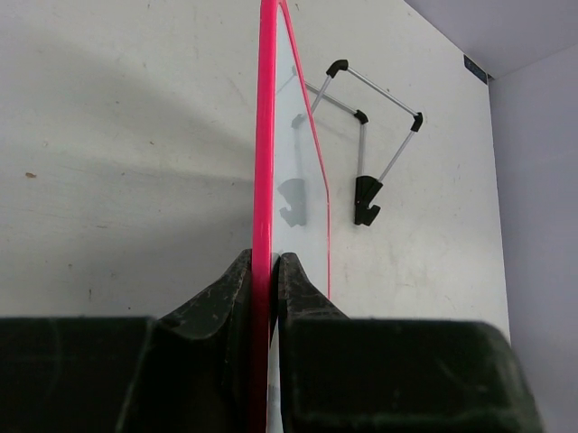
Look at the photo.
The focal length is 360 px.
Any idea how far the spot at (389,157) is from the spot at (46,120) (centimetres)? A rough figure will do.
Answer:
47
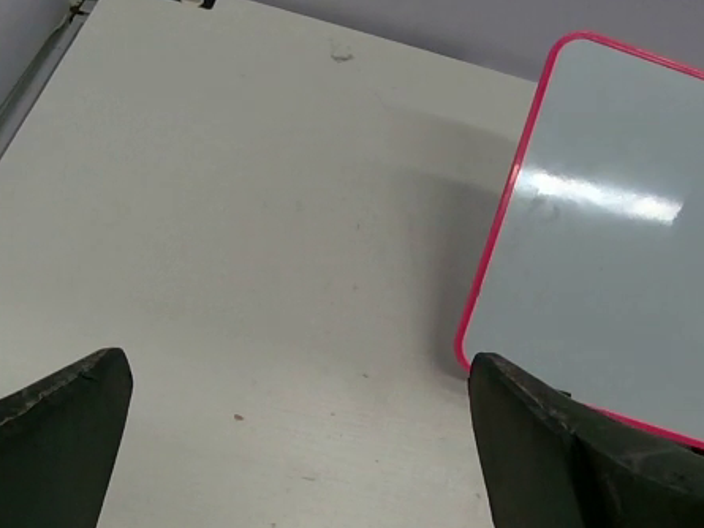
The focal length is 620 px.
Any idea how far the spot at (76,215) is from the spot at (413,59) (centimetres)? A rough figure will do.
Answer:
43
